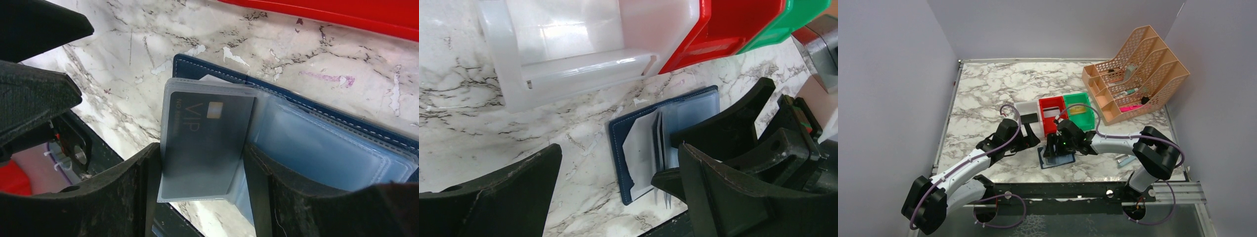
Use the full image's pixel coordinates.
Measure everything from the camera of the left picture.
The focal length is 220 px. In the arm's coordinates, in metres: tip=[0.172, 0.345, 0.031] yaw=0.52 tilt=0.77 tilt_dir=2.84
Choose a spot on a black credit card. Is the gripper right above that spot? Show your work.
Black credit card: pixel (207, 133)
Going straight down, the gripper lands at: (203, 146)
Gap right in the image ≈ 0.010 m
Gap up in the image ≈ 0.015 m
Image right, in the arm's axes = (cos(yaw), sin(yaw)) = (cos(0.52), sin(0.52)) = (0.868, 0.497)
Image up, in the arm's axes = (-sin(yaw), cos(yaw)) = (-0.497, 0.868)
Move = gap right · image right + gap up · image up = 0.010 · (0.868, 0.497) + 0.015 · (-0.497, 0.868) = (0.001, 0.018) m
New position = tip + move = (0.172, 0.345) + (0.001, 0.018) = (0.173, 0.363) m
Length of the move = √(0.001² + 0.018²) = 0.018 m
Lined up (within 0.02 m)? 0.018 < 0.02, so yes
